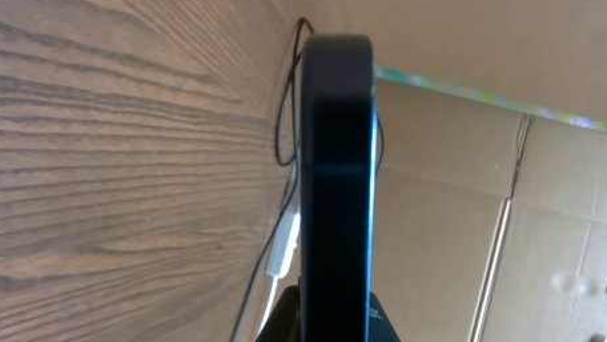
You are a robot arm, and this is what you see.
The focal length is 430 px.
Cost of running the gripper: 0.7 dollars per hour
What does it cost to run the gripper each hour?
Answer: It costs 0.7 dollars per hour to run the gripper.
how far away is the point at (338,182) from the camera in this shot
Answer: 2.3 inches
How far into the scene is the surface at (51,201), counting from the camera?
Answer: 7.9 inches
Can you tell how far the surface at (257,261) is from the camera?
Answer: 23.7 inches
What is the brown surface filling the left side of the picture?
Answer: It is a surface with a wood grain pattern, like a tabletop.
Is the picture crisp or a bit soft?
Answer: A bit soft
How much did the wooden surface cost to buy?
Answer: I can't tell from the photo what the wooden surface cost.
